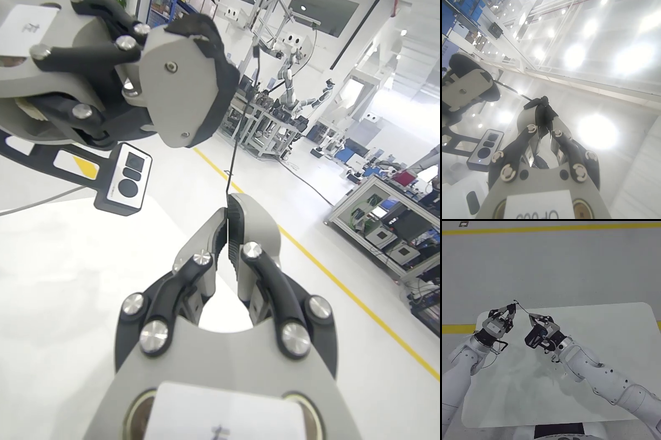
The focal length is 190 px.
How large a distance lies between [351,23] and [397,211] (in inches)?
190.00

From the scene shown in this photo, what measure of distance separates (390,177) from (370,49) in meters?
4.167

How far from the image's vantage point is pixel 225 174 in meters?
2.564

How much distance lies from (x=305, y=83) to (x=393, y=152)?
10.182ft

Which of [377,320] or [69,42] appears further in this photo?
[377,320]

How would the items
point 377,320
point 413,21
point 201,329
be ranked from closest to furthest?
point 201,329 → point 377,320 → point 413,21

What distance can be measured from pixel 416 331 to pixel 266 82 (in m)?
4.610

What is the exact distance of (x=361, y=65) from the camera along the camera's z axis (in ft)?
14.749

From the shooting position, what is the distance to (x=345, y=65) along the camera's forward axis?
166.91 inches

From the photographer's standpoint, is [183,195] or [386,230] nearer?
[183,195]

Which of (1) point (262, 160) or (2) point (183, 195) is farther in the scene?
(1) point (262, 160)

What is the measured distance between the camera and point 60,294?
0.327m

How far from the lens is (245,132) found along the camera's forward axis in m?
3.673

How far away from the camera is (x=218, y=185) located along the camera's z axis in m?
2.259

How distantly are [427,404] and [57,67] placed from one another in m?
2.388

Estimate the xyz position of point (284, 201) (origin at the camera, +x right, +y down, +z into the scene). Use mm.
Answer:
(977, -289, 2772)

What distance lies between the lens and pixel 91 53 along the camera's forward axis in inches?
2.90

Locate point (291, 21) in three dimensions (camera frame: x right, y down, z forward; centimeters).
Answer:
(149.5, -412.8, 347.7)

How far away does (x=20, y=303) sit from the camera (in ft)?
0.981

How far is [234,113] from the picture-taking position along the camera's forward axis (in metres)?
3.891

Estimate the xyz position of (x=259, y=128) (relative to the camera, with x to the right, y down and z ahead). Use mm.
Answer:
(819, -1892, 3649)

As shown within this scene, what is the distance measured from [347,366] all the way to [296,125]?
4.124 m

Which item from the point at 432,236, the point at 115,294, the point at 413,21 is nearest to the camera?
the point at 115,294
